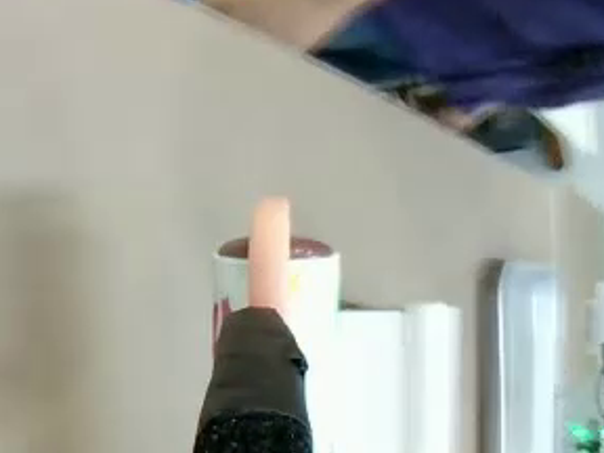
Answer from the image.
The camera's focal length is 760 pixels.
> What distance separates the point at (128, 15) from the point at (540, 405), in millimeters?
863 millimeters.
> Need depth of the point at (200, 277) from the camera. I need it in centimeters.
37.6 centimeters.
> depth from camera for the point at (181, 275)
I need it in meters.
0.362 meters.
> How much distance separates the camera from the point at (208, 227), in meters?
0.382 meters.
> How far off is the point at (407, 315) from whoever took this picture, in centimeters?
43.6 centimeters.
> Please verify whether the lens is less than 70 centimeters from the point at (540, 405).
No.
